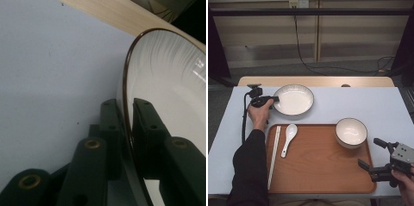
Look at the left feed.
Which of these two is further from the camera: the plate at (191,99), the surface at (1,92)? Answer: The plate at (191,99).
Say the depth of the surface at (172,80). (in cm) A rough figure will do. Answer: Close to 17 cm.
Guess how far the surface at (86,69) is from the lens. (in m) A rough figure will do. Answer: Estimated at 0.12 m.
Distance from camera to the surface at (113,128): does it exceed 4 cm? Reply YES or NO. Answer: YES
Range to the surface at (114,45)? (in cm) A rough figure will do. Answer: 15 cm, roughly.
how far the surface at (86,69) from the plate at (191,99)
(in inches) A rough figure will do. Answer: Roughly 5 in.
